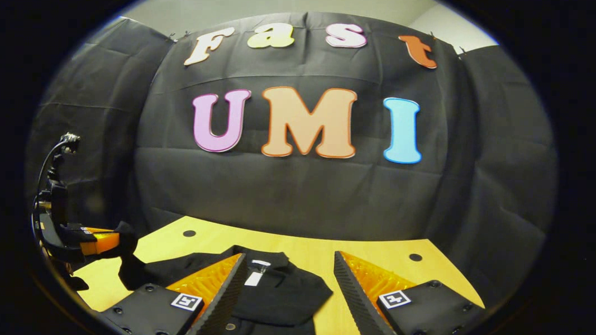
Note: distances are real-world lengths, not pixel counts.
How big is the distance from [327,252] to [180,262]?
48.5 cm

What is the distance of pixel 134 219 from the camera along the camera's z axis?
0.760 meters

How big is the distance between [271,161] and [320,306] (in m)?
0.580

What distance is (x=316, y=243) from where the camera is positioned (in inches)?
24.86

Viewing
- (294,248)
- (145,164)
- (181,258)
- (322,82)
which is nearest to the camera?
(181,258)

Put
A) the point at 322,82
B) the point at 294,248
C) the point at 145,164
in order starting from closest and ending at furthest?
1. the point at 294,248
2. the point at 322,82
3. the point at 145,164

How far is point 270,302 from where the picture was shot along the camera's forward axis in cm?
29.0

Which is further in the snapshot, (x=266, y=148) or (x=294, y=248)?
(x=266, y=148)

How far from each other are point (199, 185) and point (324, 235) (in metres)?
0.609

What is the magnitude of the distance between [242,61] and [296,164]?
616 millimetres

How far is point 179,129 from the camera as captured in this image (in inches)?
29.26

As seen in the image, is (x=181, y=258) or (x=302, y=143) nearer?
(x=181, y=258)

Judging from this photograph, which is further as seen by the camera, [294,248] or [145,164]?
[145,164]

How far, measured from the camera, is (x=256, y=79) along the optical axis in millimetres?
697

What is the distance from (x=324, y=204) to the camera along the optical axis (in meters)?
0.688

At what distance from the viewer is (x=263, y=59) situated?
2.271 ft

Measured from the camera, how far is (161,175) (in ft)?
2.525

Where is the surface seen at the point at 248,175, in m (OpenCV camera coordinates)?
(-0.198, 0.030, 0.720)

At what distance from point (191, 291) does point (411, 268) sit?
0.632 metres

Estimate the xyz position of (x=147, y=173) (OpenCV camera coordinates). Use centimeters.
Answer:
(-84.1, -0.2, 78.1)

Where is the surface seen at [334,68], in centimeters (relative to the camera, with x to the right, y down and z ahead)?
(15.7, -47.4, 65.9)

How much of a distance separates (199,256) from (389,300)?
570 millimetres

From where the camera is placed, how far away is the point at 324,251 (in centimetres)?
56.6
